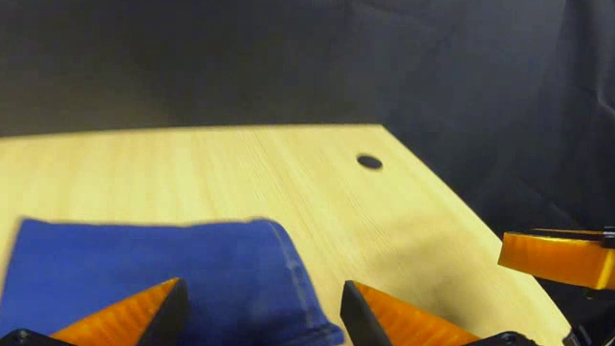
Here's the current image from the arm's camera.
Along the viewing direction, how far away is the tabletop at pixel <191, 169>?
469 mm.
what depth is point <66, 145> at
It's roughly 426 mm from the lens.
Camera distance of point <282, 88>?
The camera is 544 mm from point <282, 88>.
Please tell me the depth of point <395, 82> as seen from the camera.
Approximately 628 mm.
